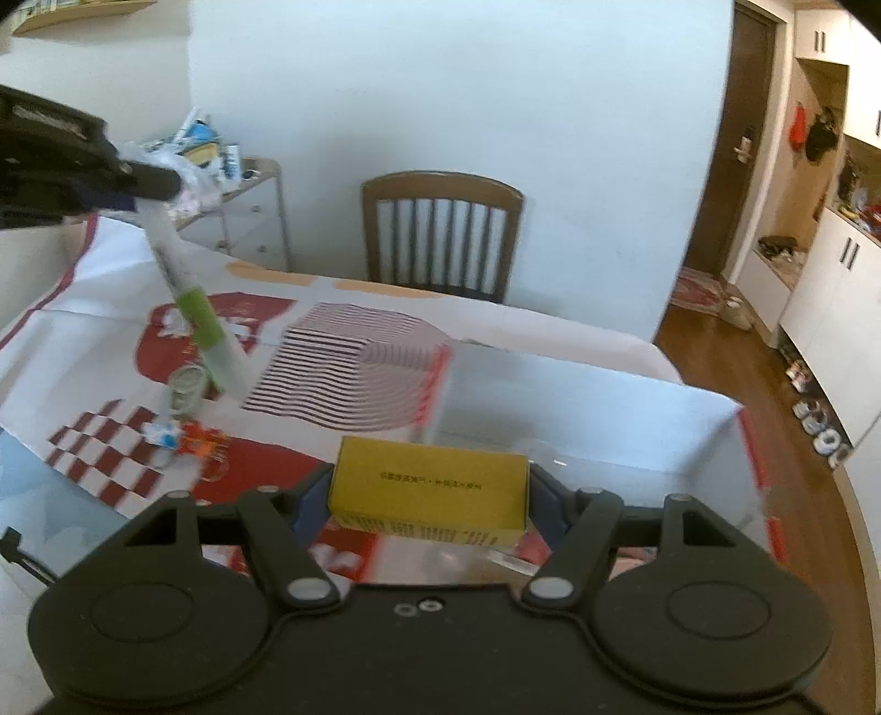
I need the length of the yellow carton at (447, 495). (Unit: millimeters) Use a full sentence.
The overall length of the yellow carton at (447, 495) works out to 58 mm.
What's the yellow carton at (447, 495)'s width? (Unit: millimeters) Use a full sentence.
From the image, the width of the yellow carton at (447, 495) is estimated at 28 mm.
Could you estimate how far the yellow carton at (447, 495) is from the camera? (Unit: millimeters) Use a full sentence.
The picture puts the yellow carton at (447, 495) at a depth of 116 mm.
